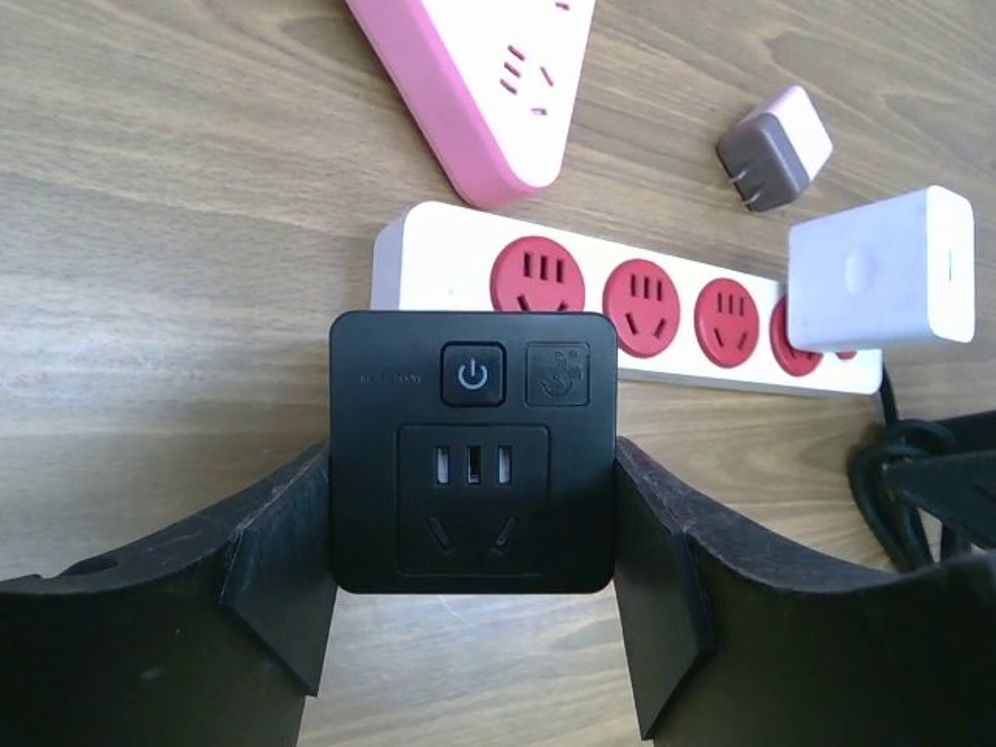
Operator: Before I do anything, I need to know how wide the black square socket adapter seen at column 475, row 419 is.
A. 5.8 centimetres
B. 3.3 centimetres
Robot: A
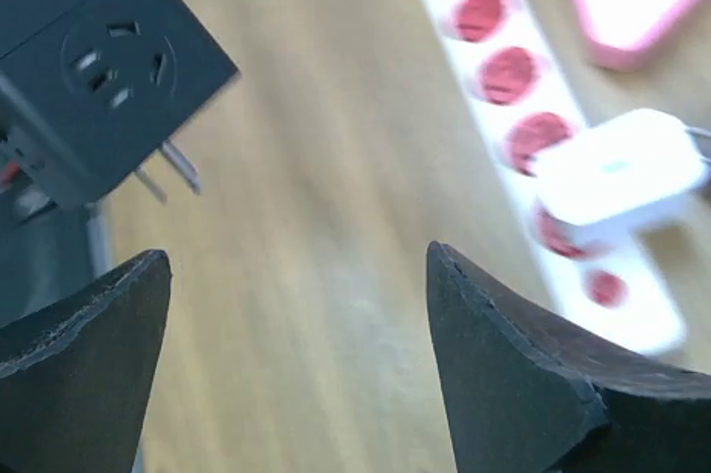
Operator: Before I do anything, I need to know how wide the white charger seen at column 619, row 180 is.
A. 9.8 centimetres
B. 5.9 centimetres
Robot: B
